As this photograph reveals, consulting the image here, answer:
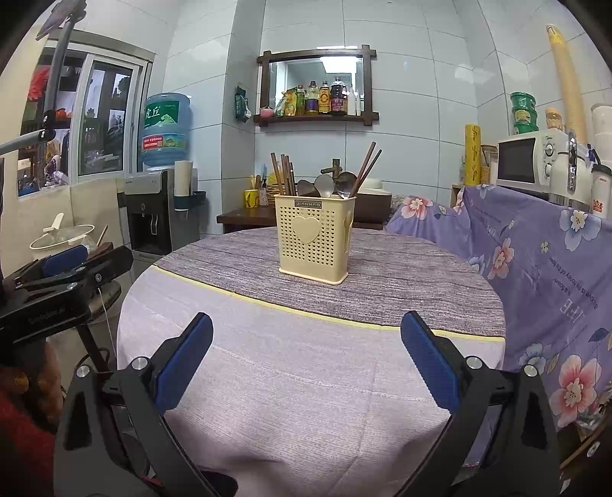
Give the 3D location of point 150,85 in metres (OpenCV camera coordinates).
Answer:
(-0.947, -0.982, 0.933)

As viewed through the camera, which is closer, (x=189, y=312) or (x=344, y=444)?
(x=344, y=444)

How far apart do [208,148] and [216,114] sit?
0.192 meters

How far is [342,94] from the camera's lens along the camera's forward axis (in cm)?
114.2

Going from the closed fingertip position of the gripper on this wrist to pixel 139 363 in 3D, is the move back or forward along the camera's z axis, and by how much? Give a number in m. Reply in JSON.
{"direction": "back", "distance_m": 0.069}

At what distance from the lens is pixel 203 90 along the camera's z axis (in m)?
0.992

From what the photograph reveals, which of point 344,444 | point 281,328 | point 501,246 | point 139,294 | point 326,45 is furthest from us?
point 326,45

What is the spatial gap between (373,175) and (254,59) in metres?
1.134

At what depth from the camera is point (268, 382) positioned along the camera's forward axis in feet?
0.680

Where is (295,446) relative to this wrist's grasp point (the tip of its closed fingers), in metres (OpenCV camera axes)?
(-0.010, 0.122, 0.007)

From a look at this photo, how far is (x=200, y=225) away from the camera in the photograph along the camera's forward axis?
1227 mm

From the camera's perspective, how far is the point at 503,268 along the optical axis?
59.4 centimetres

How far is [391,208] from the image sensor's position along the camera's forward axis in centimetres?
104.0

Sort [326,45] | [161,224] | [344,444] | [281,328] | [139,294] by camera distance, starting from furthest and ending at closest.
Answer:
[326,45] > [161,224] > [139,294] > [281,328] > [344,444]

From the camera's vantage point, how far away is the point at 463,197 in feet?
3.396

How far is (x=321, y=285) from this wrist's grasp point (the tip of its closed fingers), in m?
0.294

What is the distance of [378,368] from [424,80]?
160.6 cm

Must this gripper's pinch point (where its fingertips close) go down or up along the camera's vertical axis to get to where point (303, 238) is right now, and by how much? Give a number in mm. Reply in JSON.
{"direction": "up", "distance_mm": 52}

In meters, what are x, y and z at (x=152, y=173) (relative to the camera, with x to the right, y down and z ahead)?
(-0.709, -0.336, 0.878)

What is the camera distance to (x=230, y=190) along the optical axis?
122.7cm

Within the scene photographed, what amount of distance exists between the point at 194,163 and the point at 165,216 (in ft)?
1.191

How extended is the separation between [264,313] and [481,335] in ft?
1.056

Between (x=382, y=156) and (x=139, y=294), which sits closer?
(x=139, y=294)

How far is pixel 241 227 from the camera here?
1127 millimetres

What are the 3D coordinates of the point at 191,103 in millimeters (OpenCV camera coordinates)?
(-646, -807, 1026)

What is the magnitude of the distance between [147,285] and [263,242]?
1.167 feet

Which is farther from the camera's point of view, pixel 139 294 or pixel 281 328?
pixel 139 294
